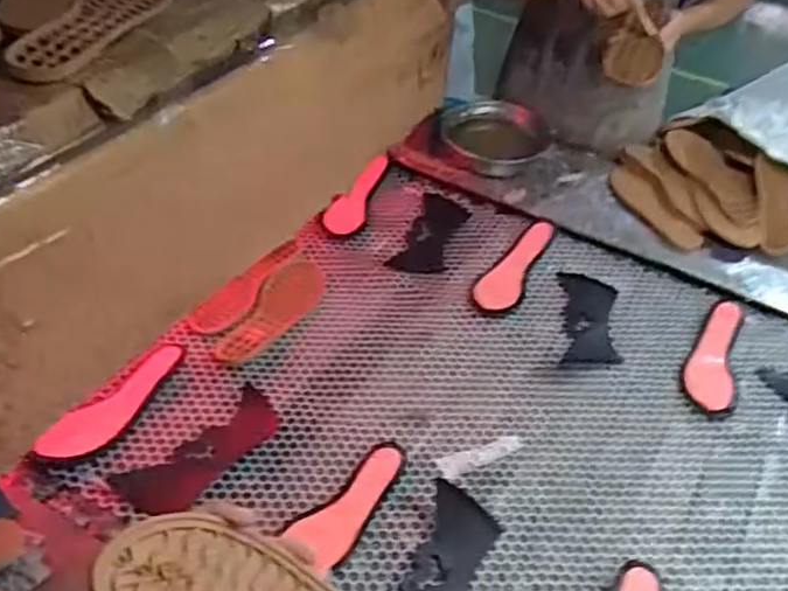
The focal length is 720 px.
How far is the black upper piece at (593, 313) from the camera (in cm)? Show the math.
Edges: (584, 274), (588, 365)
Physical size ≈ 14.1 cm
Size in pixels = √((588 − 584)² + (365 − 274)²) = 91 px
Distance from the camera = focal length × physical size ÷ size in pixels = 720 × 14.1 ÷ 91 = 111.6 cm
